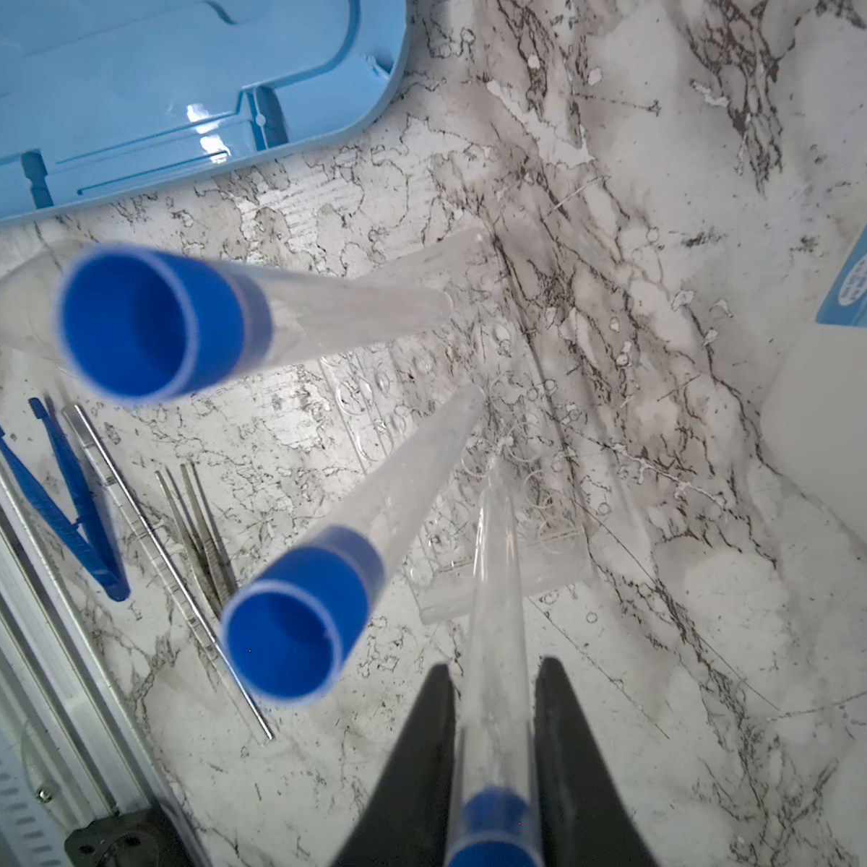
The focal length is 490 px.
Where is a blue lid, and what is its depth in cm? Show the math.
Position in the image: (277, 657)
Opposite edges: (268, 568), (346, 657)
Apparent size = √((346 - 268)² + (657 - 568)²) = 118 px
Actual size ≈ 1.4 cm
Distance = focal length × actual size / apparent size = 490 × 1.4 / 118 = 5.8 cm
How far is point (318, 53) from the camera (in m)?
0.19
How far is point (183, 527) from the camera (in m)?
0.25
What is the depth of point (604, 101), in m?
0.18
